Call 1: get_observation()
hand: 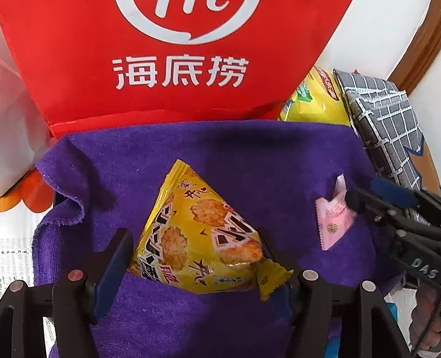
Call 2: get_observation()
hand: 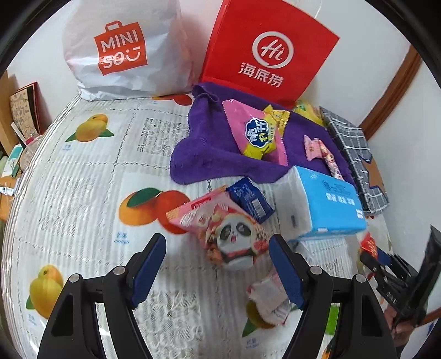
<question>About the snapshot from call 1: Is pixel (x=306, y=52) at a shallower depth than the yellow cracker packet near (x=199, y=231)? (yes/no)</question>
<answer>no</answer>
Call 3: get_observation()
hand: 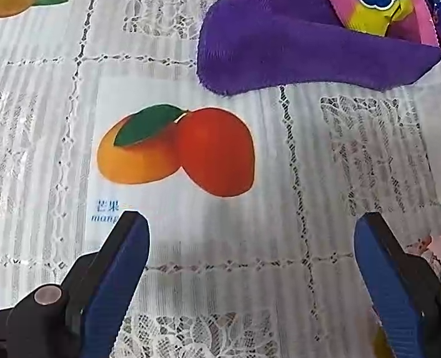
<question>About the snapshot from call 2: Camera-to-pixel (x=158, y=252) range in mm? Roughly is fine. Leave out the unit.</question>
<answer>98</answer>
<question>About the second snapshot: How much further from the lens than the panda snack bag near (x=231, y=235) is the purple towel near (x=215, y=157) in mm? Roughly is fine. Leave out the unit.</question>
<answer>55</answer>
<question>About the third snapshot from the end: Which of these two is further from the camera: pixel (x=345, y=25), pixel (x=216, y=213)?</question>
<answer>pixel (x=345, y=25)</answer>
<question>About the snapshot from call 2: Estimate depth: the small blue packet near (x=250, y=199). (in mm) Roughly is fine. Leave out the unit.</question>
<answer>193</answer>
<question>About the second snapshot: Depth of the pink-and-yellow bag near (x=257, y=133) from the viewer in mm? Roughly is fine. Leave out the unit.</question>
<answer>203</answer>
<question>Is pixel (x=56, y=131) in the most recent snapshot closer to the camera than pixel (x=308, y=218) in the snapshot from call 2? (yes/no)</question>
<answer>no</answer>
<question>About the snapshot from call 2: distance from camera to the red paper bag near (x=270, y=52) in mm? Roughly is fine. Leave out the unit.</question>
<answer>233</answer>
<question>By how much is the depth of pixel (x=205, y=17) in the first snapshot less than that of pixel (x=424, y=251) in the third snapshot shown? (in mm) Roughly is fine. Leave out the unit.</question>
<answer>91</answer>
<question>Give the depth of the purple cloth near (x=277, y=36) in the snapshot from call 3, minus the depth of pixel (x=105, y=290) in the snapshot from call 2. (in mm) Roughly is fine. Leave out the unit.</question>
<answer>145</answer>
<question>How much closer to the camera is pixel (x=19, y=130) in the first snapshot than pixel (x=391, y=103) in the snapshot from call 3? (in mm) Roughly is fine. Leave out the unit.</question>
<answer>108</answer>
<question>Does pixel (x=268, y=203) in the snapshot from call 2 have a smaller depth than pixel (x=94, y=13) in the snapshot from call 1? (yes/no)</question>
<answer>no</answer>
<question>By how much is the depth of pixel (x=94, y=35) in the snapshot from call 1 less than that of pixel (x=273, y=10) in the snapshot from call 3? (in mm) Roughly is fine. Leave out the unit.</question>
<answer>109</answer>
